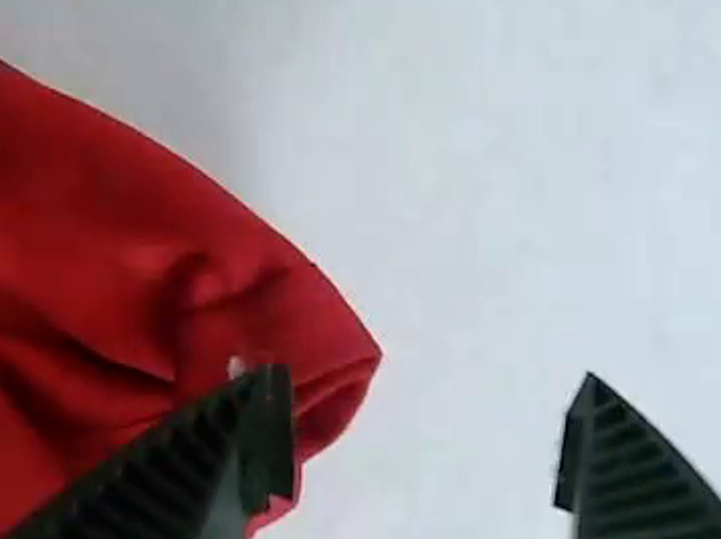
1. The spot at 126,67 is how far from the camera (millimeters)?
206mm
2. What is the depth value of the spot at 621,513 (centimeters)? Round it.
10cm
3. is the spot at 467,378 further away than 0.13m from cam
yes
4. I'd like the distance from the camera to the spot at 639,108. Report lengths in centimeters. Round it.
23cm
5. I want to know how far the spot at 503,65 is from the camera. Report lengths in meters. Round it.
0.22m
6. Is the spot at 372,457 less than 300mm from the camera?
yes
